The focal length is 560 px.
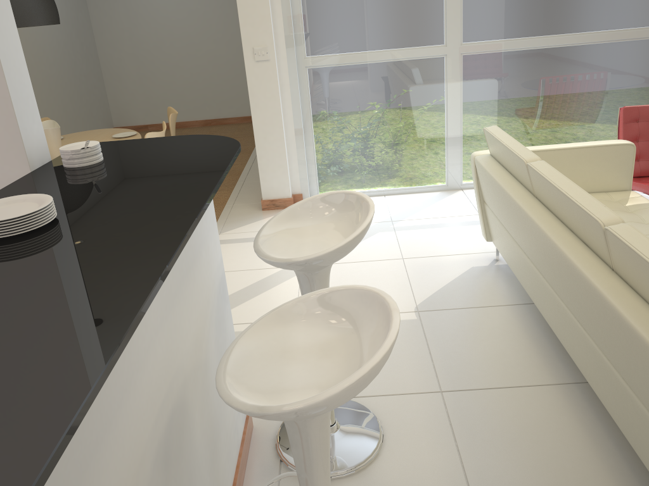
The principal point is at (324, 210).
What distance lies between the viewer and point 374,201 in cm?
497

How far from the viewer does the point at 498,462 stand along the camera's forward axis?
6.97ft

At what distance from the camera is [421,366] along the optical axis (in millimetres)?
2712

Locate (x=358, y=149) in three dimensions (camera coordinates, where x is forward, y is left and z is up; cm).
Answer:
(496, -30, 53)

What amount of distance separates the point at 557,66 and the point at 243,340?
4.21 m

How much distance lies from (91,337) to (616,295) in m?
1.57

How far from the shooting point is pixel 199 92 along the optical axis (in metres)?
8.81

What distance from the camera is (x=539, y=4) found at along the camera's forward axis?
4.53 meters

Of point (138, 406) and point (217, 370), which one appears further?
point (217, 370)

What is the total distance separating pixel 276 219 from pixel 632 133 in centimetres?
307

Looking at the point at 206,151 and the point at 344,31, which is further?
the point at 344,31

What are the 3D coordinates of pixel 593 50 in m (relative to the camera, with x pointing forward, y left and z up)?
(4.66, -2.23, 1.33)

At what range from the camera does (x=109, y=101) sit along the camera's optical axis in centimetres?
886

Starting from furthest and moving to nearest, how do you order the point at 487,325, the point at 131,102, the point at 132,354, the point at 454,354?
the point at 131,102 → the point at 487,325 → the point at 454,354 → the point at 132,354

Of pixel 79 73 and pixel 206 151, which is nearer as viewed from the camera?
pixel 206 151

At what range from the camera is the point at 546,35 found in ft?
15.2

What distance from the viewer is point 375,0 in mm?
4531

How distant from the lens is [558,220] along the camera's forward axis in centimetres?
237

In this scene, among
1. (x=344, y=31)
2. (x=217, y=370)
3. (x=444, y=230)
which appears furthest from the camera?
(x=344, y=31)

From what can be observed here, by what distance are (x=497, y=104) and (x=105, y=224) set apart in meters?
4.07

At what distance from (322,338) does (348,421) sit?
3.50 ft

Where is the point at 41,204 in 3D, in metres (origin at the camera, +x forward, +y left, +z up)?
(1.45, 0.73, 0.01)

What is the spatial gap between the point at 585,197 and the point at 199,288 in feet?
4.73
